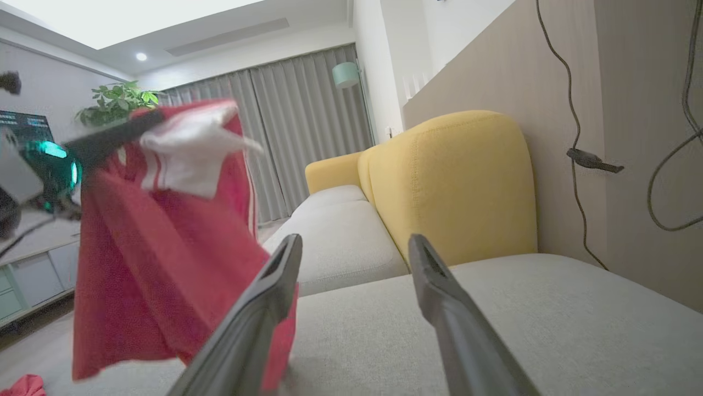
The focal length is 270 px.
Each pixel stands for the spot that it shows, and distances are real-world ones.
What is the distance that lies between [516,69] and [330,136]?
10.855ft

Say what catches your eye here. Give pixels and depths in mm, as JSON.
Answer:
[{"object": "yellow backrest", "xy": [456, 181], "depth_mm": 619}]

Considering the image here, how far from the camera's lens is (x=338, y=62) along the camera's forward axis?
3609 mm

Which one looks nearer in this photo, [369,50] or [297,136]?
[369,50]

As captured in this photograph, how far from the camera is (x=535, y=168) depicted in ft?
2.075

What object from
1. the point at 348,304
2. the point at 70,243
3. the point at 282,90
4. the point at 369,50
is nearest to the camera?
the point at 348,304

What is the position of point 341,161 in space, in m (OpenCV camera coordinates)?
(-0.120, -0.637, 2.968)

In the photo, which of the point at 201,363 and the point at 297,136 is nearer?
the point at 201,363

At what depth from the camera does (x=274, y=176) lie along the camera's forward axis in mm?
3838

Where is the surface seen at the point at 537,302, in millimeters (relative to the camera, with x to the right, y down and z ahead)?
(260, 116, 374)

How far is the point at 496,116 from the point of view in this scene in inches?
24.63

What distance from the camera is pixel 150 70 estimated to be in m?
3.516

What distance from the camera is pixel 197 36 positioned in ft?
10.216

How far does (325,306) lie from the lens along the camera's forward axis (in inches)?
19.08

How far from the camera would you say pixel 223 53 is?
3.500m

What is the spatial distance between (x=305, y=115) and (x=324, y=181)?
126.1 centimetres

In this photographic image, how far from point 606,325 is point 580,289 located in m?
0.088

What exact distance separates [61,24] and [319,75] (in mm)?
2633
